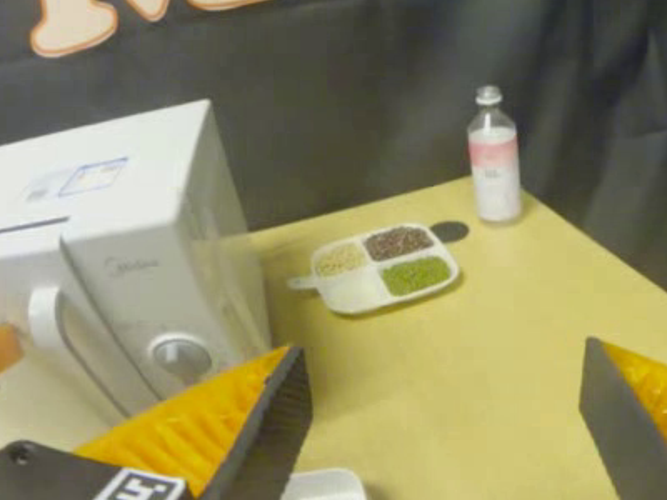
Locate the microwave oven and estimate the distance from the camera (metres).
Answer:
(100,255), 0.301 metres

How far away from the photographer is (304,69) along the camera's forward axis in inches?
24.96

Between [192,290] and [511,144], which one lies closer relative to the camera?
[192,290]

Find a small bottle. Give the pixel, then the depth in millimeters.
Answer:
[496, 154], 581 millimeters

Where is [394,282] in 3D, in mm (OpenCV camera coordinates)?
(64, 41, 576)

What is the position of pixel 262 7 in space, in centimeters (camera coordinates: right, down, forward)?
(-9.5, -32.0, 57.7)

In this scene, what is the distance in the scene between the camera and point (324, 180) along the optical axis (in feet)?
2.397

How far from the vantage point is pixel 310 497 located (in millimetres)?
349

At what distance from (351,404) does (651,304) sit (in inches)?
11.72

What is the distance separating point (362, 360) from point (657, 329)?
10.75 inches

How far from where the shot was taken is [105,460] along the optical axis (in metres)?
0.096

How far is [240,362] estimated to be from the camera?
1.178 ft

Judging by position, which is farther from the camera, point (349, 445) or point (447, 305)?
point (447, 305)

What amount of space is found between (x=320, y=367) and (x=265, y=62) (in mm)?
408

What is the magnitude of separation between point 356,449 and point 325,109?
469mm

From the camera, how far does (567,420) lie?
37.5 centimetres

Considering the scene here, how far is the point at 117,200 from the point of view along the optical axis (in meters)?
0.327

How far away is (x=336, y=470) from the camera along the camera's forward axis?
1.153 ft

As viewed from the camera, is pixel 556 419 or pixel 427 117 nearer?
pixel 556 419

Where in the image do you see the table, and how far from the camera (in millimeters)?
(499, 355), 458 millimeters
